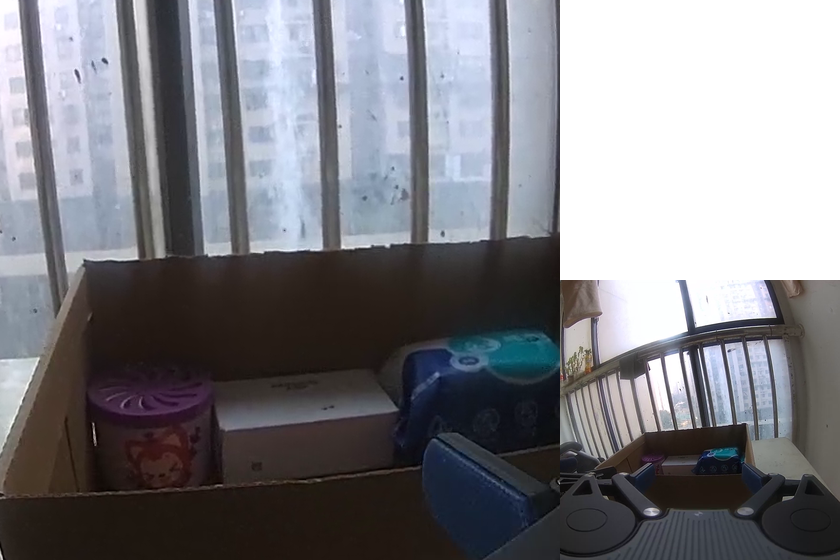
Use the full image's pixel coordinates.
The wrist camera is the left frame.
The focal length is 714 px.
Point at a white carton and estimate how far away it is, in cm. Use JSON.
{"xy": [302, 420], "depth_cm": 33.1}
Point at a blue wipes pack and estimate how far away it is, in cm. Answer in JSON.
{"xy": [497, 395], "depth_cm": 31.6}
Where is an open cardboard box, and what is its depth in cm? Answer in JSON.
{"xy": [240, 548], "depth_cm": 18.1}
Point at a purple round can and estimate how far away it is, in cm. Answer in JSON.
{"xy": [155, 429], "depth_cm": 32.2}
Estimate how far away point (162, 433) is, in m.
0.323
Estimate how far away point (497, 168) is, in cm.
80.3
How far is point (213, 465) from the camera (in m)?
0.344
